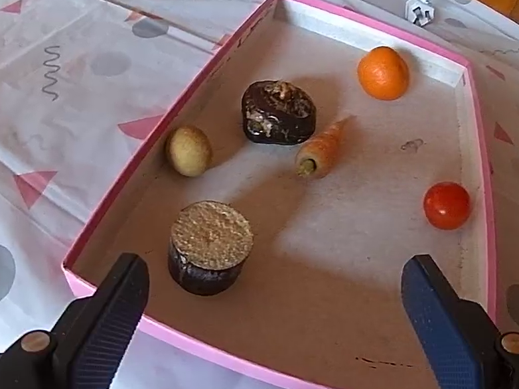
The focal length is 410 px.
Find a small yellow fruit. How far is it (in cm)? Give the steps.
Location: (186, 145)
Endpoints: (189, 125), (189, 176)
Size in the image = 176 - 125 = 51 px
Real size ~ 2.6 cm
Distance from the camera = focal length * real size / size in the image = 410 * 2.6 / 51 = 20.9 cm
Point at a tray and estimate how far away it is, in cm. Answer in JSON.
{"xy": [312, 319], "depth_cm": 17.6}
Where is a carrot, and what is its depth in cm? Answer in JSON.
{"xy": [319, 155], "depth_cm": 22.1}
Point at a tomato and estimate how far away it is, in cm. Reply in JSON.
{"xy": [444, 202], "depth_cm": 21.6}
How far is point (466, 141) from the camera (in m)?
0.28
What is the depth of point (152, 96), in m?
0.26
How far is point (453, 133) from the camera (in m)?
0.30
